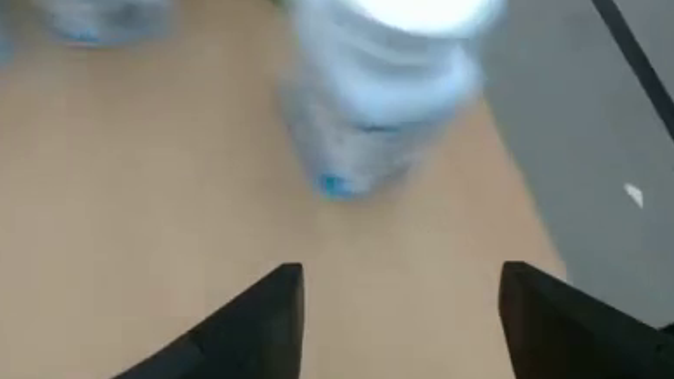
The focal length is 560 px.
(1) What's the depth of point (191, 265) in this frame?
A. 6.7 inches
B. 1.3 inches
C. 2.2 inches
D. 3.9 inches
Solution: A
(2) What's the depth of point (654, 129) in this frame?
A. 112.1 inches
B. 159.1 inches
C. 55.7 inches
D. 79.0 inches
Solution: C
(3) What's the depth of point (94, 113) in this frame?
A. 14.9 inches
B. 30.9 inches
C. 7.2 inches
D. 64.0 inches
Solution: C
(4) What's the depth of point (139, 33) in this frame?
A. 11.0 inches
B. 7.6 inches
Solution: B
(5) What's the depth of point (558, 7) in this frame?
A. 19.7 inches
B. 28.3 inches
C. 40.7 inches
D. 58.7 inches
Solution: D
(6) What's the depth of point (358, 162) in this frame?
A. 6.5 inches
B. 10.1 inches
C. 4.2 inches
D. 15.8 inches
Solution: A
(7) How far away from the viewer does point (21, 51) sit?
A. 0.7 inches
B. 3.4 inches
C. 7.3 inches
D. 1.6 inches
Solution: C
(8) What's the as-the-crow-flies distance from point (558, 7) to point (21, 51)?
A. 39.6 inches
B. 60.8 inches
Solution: B
